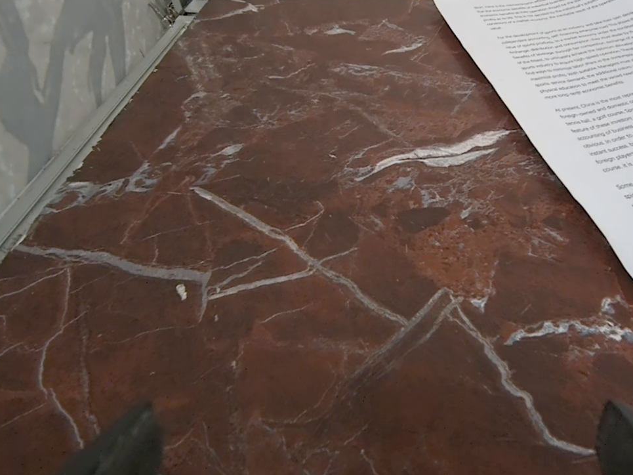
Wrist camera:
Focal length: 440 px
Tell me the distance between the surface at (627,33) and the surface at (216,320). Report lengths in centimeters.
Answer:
It's about 34.0 centimeters.
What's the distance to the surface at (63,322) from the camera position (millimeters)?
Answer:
I'd say 223 millimeters.
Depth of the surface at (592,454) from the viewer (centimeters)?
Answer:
It's about 15.6 centimeters away.
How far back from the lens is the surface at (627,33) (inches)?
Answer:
Around 11.4 inches.
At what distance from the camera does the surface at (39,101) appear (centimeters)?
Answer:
Looks like 35.1 centimeters.
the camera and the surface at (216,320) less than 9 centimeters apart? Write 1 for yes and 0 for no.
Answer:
0
